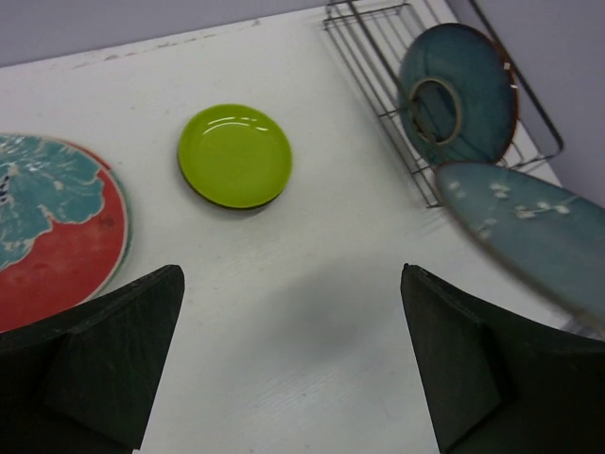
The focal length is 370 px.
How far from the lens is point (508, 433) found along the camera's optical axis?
7.5 centimetres

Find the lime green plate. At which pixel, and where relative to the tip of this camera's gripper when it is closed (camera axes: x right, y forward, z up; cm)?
(234, 154), offset (-8.9, 35.1, 12.1)

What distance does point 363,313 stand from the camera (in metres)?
0.516

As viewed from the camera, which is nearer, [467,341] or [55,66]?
[467,341]

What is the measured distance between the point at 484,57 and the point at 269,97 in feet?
0.971

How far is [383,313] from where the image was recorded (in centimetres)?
52.6

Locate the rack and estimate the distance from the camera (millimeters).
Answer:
(378, 66), 653 millimeters

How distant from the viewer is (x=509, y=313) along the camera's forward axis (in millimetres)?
92

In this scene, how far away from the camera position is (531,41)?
2.351 ft

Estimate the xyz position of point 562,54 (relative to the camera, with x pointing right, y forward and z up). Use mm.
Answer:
(484, 685, 333)

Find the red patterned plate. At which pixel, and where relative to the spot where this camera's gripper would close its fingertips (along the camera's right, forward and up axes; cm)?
[57,246], offset (-26.0, 24.2, 0.1)

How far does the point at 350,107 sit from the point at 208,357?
1.435ft

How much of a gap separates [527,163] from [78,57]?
30.56 inches

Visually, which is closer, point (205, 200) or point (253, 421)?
point (253, 421)

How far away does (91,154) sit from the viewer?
16.80 inches

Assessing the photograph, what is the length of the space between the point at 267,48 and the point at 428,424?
1.993 ft

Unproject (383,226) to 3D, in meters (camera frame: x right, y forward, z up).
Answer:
(0.120, 0.566, 0.008)

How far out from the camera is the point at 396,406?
495mm

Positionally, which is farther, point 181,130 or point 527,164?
point 527,164

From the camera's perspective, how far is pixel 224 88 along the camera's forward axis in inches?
21.29
